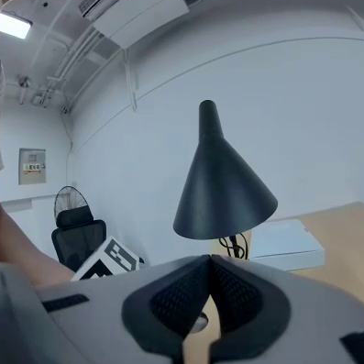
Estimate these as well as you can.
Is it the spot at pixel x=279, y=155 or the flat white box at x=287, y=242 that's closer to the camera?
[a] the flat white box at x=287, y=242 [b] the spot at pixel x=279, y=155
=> a
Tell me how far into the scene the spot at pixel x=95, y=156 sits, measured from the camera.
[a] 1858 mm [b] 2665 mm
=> a
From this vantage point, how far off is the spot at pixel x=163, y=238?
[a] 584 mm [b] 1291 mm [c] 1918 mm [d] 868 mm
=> b
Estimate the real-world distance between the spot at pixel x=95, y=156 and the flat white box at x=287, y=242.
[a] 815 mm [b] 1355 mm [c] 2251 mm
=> c
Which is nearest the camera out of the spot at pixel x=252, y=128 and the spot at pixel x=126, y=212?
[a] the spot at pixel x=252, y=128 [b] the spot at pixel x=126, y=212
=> a
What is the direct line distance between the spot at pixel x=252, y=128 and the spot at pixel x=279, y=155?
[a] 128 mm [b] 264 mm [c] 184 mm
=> b
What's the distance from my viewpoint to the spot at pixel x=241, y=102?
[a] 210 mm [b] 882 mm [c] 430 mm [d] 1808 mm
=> b
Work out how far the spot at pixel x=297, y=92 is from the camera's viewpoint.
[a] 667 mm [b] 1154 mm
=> a
